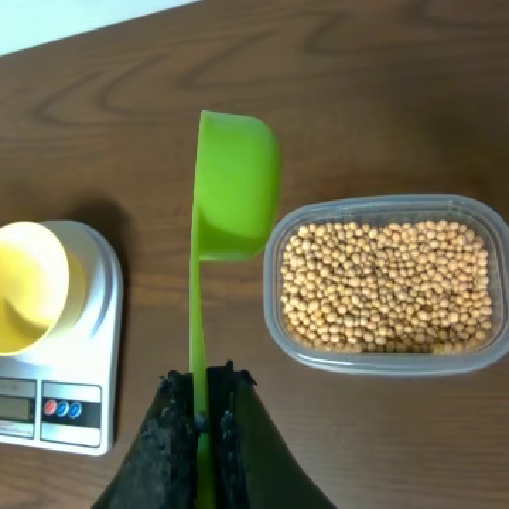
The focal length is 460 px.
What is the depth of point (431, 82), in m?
0.403
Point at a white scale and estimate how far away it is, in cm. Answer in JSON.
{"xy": [45, 388], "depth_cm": 43.9}
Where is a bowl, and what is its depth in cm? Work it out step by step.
Location: (379, 211)
Endpoints: (394, 195), (394, 375)
Apparent size = 375 - 195 = 180 px
Actual size ≈ 12.1 cm
Distance = focal length · actual size / apparent size = 460 · 12.1 / 180 = 30.9 cm
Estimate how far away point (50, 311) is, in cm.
43.8
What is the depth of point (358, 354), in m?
0.308
